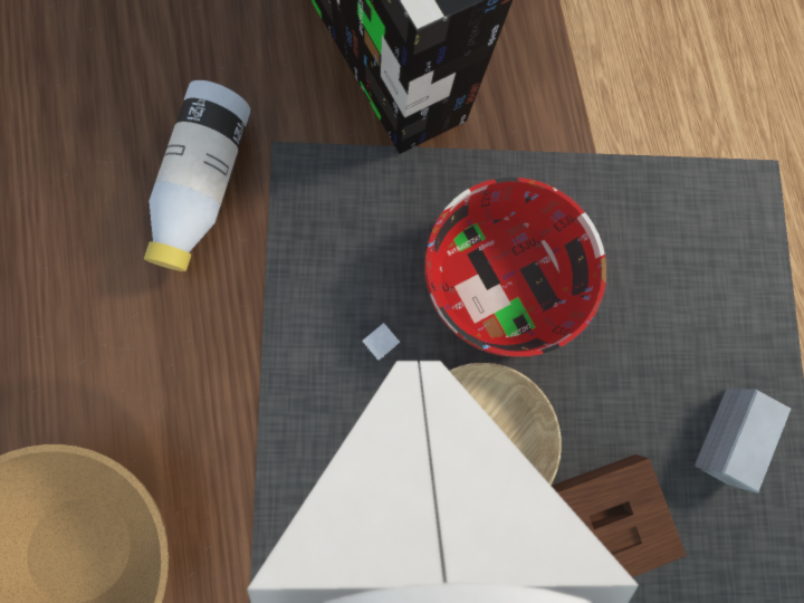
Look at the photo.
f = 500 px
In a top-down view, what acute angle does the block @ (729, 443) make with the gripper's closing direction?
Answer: approximately 62 deg
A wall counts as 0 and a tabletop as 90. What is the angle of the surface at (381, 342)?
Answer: approximately 90 deg
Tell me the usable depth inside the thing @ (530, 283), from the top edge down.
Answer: approximately 5cm
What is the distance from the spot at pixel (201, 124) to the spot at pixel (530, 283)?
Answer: approximately 28cm
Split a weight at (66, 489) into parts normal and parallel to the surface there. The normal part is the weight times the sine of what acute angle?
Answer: approximately 52 deg
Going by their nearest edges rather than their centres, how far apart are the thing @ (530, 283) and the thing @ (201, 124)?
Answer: approximately 16cm
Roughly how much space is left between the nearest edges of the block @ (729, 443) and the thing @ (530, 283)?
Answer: approximately 14cm
